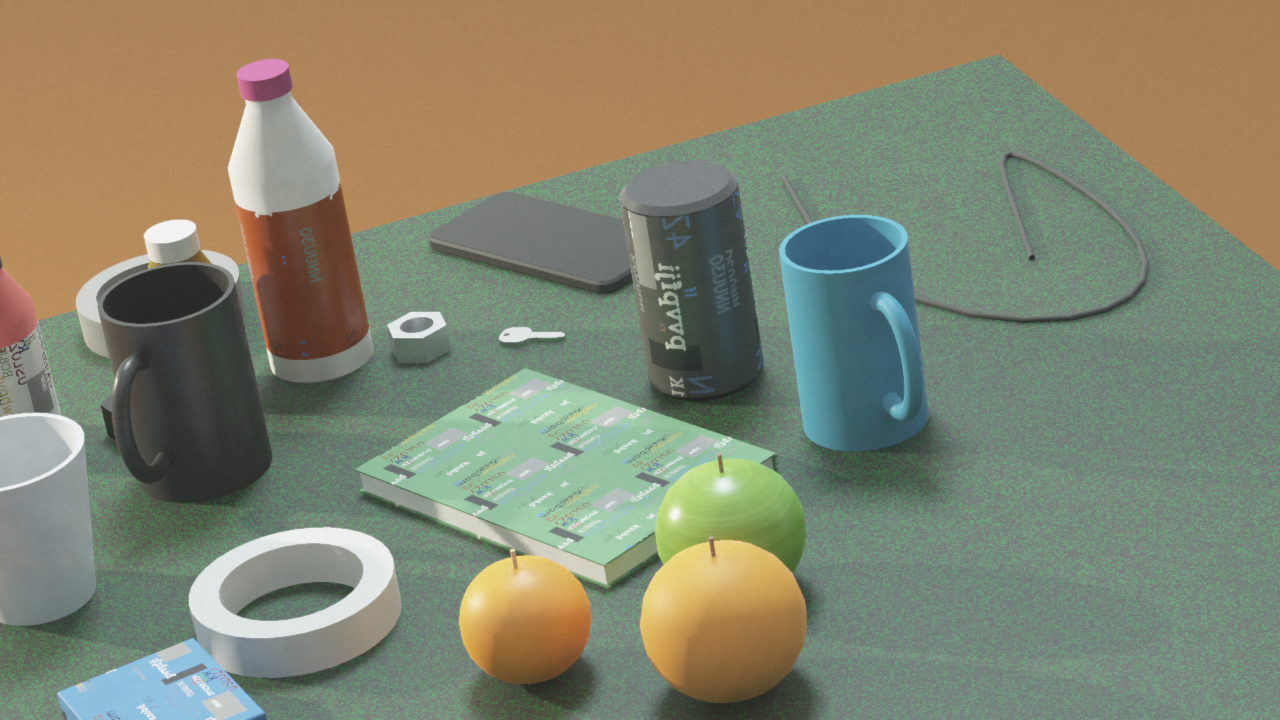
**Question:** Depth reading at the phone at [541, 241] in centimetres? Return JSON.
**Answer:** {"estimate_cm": 221}

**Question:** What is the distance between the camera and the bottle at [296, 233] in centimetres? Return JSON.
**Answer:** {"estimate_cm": 206}

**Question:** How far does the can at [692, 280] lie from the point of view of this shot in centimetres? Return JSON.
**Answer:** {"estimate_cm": 197}

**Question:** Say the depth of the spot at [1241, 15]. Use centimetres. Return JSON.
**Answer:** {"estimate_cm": 436}

